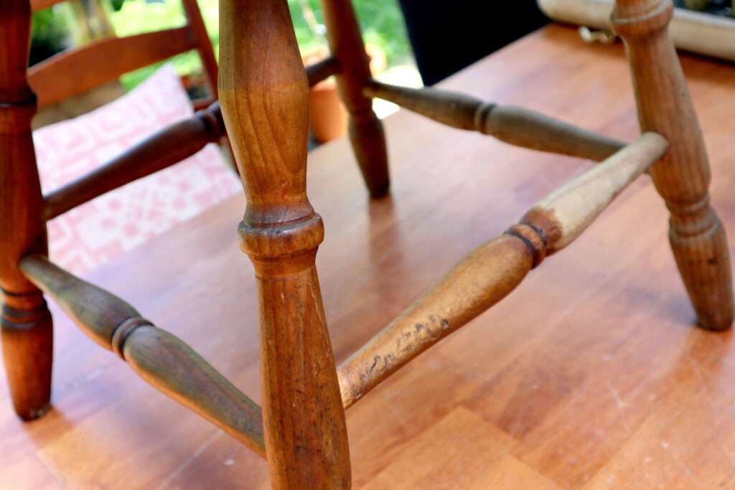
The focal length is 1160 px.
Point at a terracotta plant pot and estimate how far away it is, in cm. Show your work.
Pixel: (330, 100)
Endpoints: (313, 137), (368, 44)
Apparent size = √((368 − 313)² + (137 − 44)²) = 108 px
Physical size ≈ 21.4 cm
Distance = focal length × physical size / apparent size = 1160 × 21.4 / 108 = 229.9 cm
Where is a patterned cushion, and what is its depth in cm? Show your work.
Pixel: (133, 198)
Endpoints: (49, 247), (192, 113)
Apparent size = √((192 − 49)² + (247 − 113)²) = 196 px
Physical size ≈ 31.4 cm
Distance = focal length × physical size / apparent size = 1160 × 31.4 / 196 = 185.8 cm
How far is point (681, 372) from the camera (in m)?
1.167
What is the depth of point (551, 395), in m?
1.166
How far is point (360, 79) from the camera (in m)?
1.382
